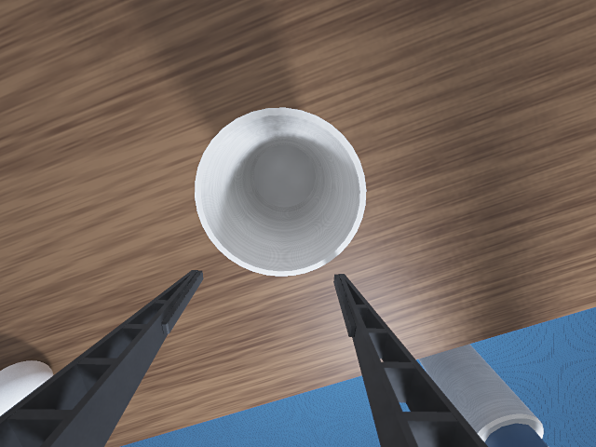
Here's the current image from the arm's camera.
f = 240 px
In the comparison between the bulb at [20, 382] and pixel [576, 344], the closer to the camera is the bulb at [20, 382].
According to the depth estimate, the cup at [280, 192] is 210 millimeters from the camera.
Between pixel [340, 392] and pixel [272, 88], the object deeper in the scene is pixel [340, 392].
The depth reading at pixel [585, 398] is 1537 millimeters.
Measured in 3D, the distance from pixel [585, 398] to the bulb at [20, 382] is 2667 millimeters.
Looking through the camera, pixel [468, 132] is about 204 millimeters away.
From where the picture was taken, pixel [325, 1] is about 172 millimeters away.
